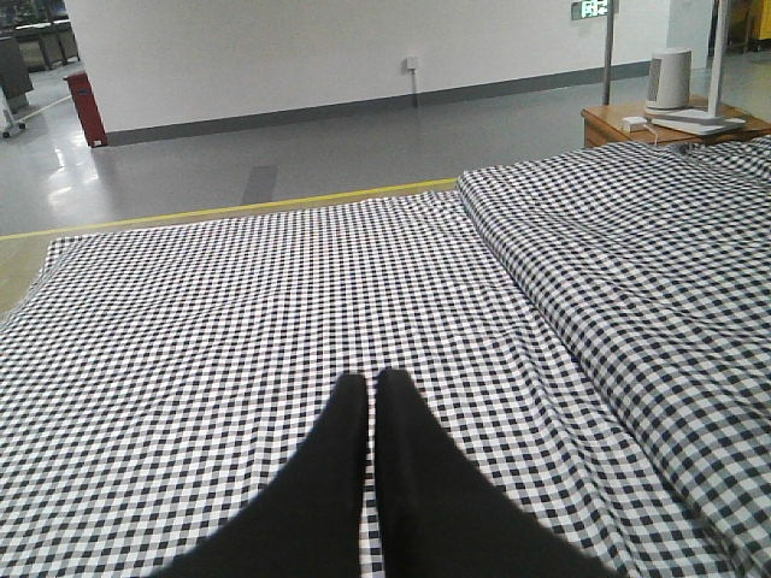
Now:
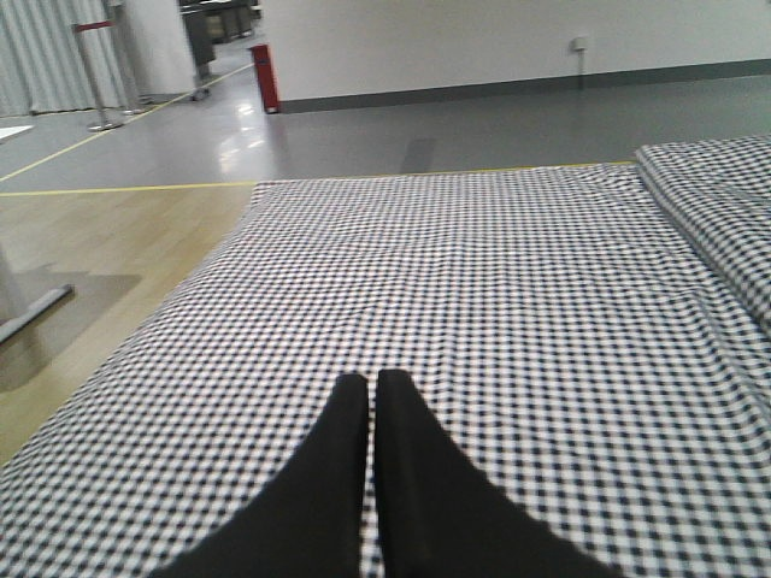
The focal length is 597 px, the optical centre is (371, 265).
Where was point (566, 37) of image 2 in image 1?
[398, 57]
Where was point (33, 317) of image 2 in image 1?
out of view
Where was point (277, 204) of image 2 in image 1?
[74, 266]
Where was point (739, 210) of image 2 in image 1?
[552, 237]
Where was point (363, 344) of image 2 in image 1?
[160, 447]
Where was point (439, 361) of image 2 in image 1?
[250, 457]
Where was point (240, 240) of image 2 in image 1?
[20, 319]
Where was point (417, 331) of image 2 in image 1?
[228, 419]
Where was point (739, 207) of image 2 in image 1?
[552, 234]
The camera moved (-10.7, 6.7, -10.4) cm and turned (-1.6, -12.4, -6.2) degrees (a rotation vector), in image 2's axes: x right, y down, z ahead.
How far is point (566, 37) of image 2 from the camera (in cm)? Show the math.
In image 1: (398, 57)
Lens distortion: small
Without the rotation = (398, 57) rotated by (1.6, 12.4, 6.2) degrees = (556, 41)
Parallax in x = 556 − 566 = -10 px
Pixels from centre = 556 − 371 = 185 px
Depth = (focal length × move right − pixels from centre × move ahead) ÷ parallax = (597 × (-10.7) − 185 × (-10.4)) ÷ (-10) = (-6387.9 − (-1924)) ÷ (-10) = -4463.9 ÷ (-10) = 446.4 cm
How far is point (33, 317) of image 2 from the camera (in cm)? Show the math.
In image 1: out of view, so can't triangulate
Estimated depth ≈ 225.2 cm
